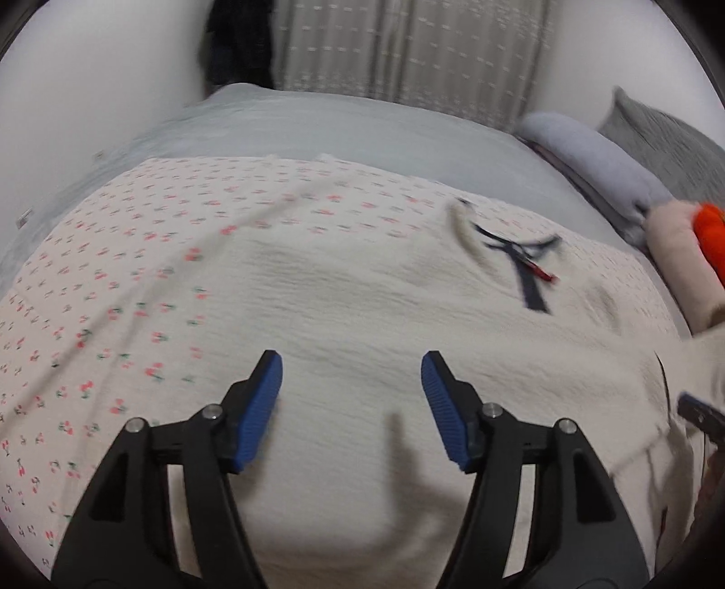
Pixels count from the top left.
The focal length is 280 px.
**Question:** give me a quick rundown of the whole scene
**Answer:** A cream garment is spread out on a bed, on top of a white cloth with a small red and green print. There are pillows on the right and a patterned curtain at the back. Two black gripper fingers are in the foreground, with part of another gripper at the right edge.

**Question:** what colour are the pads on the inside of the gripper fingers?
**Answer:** The pads are blue.

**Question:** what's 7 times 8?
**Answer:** It's 56.

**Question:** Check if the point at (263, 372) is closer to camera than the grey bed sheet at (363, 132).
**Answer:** yes

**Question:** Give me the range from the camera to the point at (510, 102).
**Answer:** 64.4 inches

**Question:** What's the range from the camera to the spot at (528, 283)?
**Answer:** 9.7 inches

